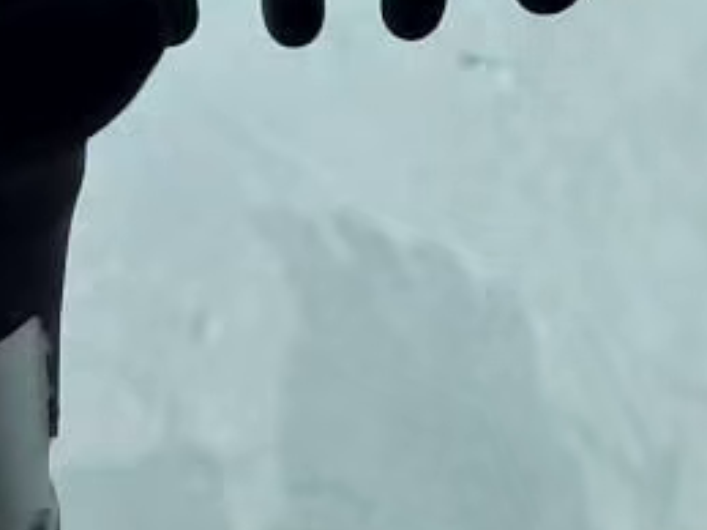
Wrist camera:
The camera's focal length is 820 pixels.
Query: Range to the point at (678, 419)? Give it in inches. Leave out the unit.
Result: 14.1
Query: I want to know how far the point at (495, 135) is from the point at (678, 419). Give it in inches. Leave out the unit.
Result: 5.8
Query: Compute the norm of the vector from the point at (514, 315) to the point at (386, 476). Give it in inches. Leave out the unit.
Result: 3.3
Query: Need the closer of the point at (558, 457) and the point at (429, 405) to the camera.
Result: point at (429, 405)
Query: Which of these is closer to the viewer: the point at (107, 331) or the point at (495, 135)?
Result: point at (107, 331)
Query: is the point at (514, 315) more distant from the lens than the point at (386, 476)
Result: yep
